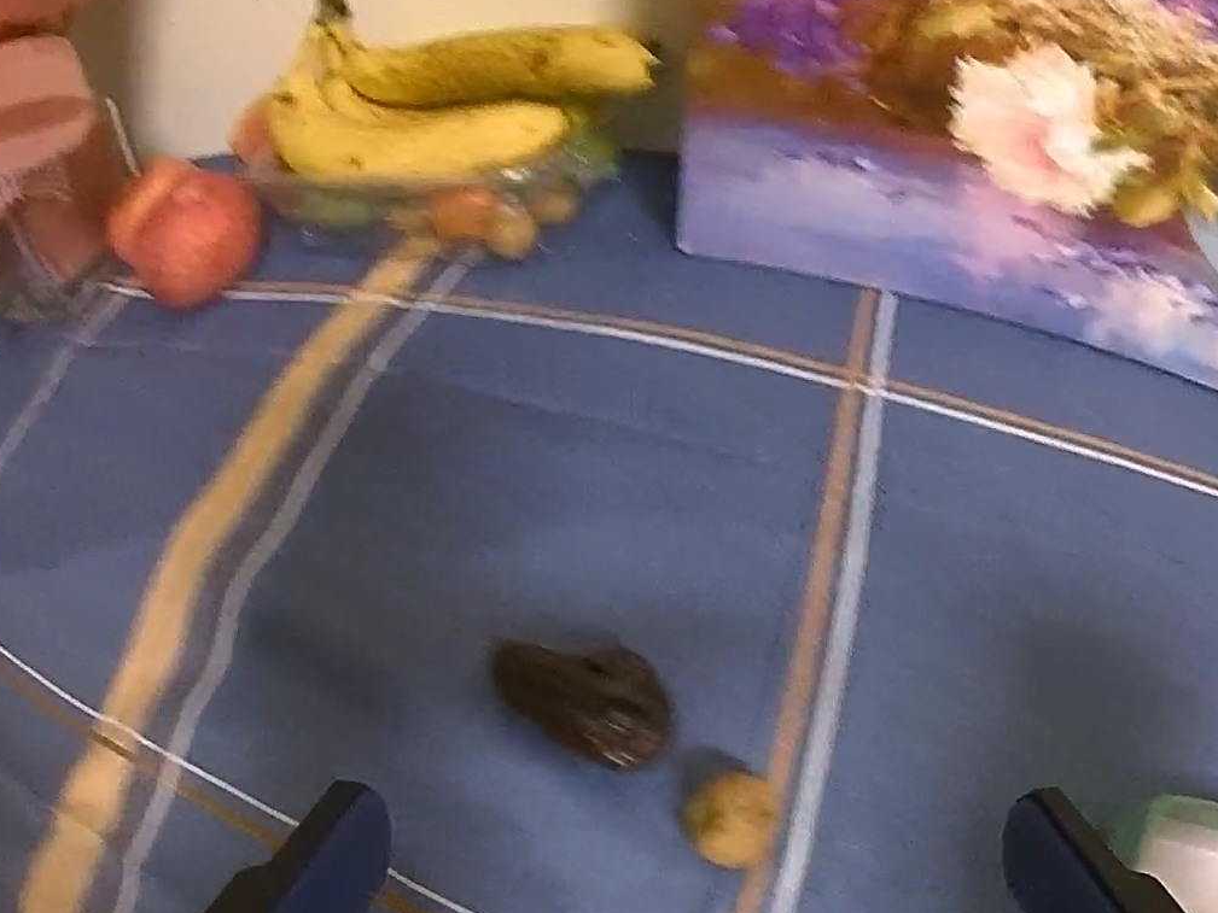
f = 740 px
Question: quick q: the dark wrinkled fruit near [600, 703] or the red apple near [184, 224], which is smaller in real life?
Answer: dark wrinkled fruit

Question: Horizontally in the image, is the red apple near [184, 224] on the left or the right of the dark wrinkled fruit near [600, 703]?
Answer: left

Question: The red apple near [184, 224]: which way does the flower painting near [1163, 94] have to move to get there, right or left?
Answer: left

